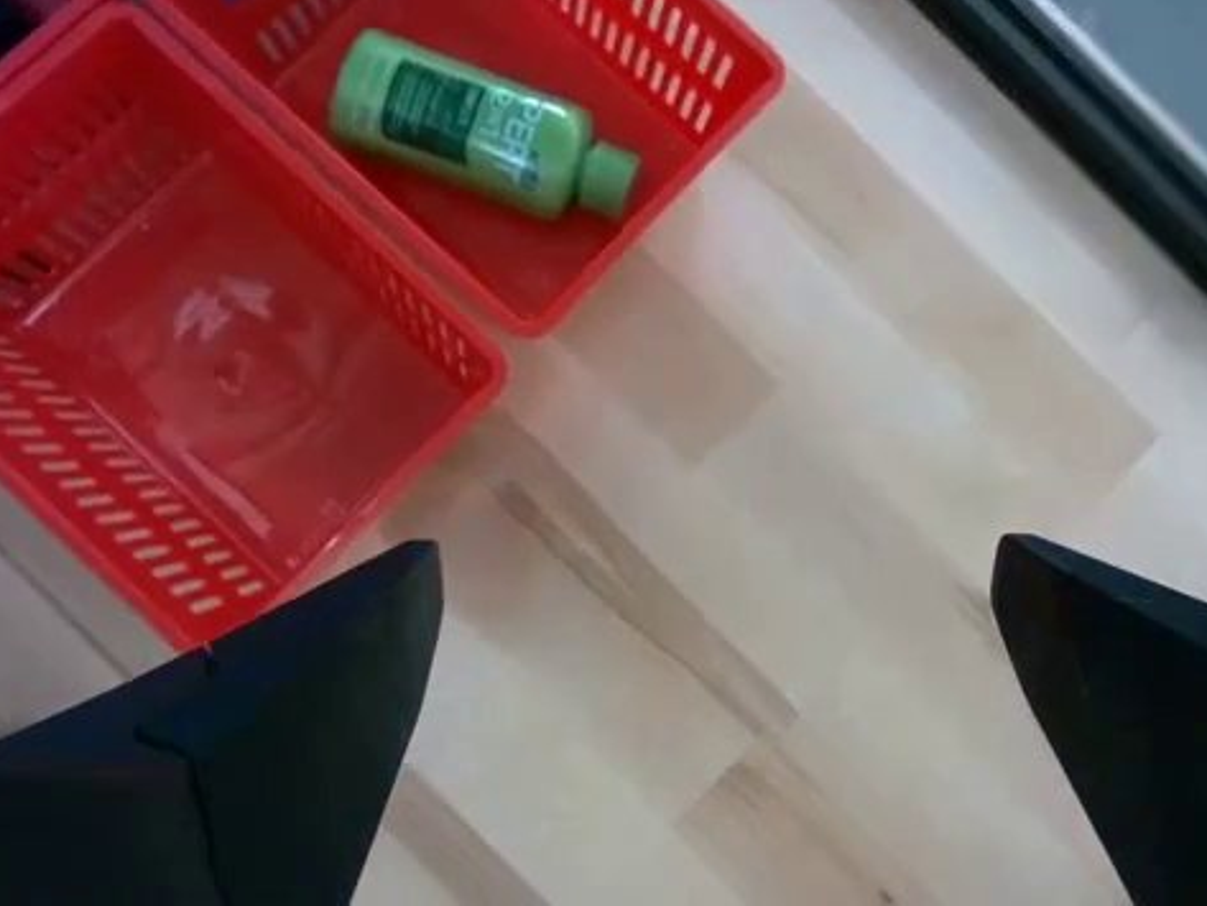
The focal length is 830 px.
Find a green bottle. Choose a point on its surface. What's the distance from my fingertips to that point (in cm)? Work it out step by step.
Where the fingertips would meet: pixel (739, 586), depth ≈ 10.9 cm
Green bottle: pixel (473, 116), depth ≈ 25.9 cm
Forward = object depth - fingertip depth = 25.9 - 10.9 = 15.0 cm
Right of the fingertips ≈ -6.9 cm
Down from the fingertips ≈ -12.1 cm
Distance = √(forward² + right² + down²) = √(15.0² + (-6.9)² + (-12.1)²) = 20.5 cm
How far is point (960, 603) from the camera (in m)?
0.29
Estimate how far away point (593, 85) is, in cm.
29.0
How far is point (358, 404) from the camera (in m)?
0.27
